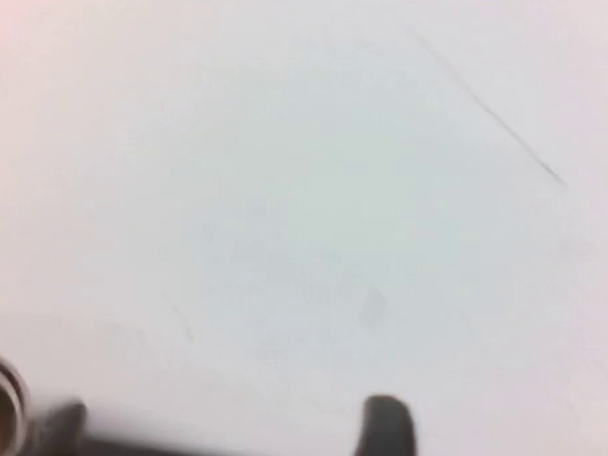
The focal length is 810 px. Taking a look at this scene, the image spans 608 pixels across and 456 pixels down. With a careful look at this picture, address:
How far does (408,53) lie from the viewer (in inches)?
17.01

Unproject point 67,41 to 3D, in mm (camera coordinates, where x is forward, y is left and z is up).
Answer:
(486, 141, 112)

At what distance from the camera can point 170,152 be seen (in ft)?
1.63

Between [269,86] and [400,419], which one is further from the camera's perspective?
[269,86]

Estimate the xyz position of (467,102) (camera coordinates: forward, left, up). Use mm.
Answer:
(432, -87, 67)

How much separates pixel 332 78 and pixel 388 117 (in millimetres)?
38

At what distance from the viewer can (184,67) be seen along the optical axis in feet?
1.56

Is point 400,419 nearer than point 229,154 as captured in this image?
Yes

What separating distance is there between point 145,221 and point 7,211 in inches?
4.04

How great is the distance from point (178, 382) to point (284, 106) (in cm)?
20.5

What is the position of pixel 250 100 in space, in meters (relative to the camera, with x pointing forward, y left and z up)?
(0.471, 0.031, 0.075)

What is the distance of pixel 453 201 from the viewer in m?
0.45

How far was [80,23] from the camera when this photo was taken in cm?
48.0

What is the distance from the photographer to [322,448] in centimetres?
52.8

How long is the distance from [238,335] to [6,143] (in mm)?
197

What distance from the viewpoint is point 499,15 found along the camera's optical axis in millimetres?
414

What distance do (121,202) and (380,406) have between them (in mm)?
429

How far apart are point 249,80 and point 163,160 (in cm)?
7.8

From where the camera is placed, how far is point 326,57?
449 mm

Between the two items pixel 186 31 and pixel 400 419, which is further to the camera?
pixel 186 31

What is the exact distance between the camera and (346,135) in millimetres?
460
